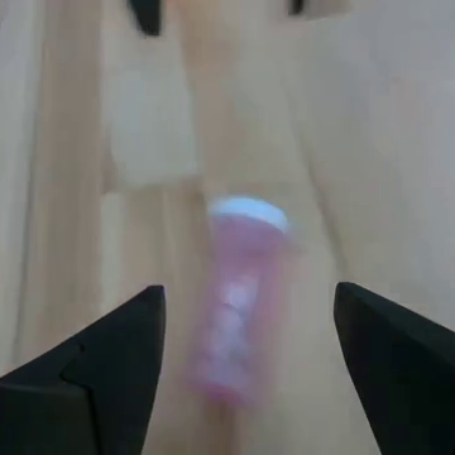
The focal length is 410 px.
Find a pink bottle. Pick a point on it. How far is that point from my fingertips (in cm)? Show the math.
Where the fingertips would meet: pixel (249, 302), depth ~ 11.0 cm
Pink bottle: pixel (250, 223), depth ~ 15.9 cm
Ahead = object depth - fingertip depth = 15.9 - 11.0 = 4.9 cm
Right of the fingertips ~ 0.5 cm
Down from the fingertips ~ -2.2 cm
Distance = sqrt(ahead**2 + right**2 + down**2) = sqrt(4.9**2 + 0.5**2 + (-2.2)**2) = 5.4 cm
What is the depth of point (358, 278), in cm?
14.2
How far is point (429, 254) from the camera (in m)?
0.142
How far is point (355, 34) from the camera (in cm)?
19.5
